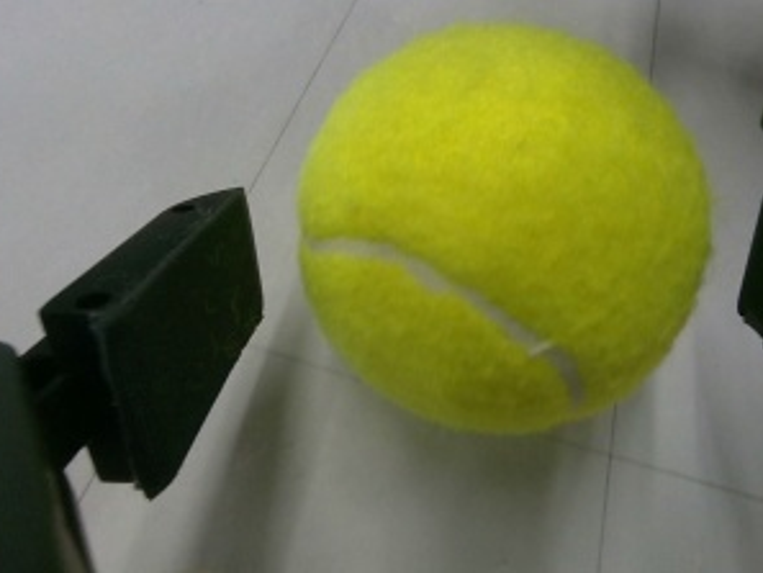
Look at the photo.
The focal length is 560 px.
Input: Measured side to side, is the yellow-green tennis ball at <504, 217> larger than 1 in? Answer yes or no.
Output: Yes
